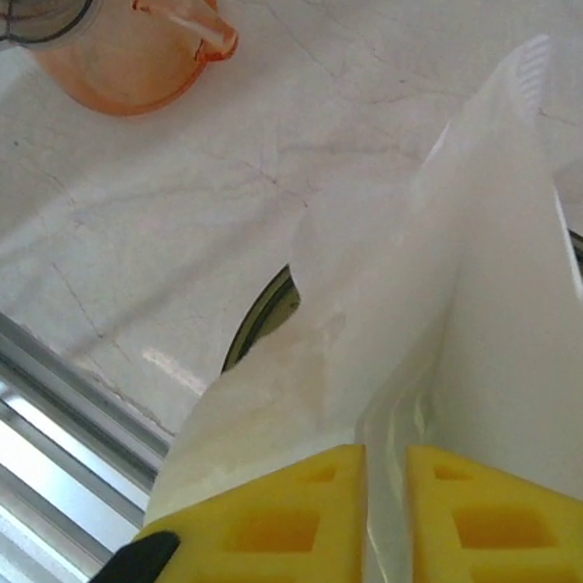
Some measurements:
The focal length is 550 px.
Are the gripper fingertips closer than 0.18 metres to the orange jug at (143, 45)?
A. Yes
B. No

B. No

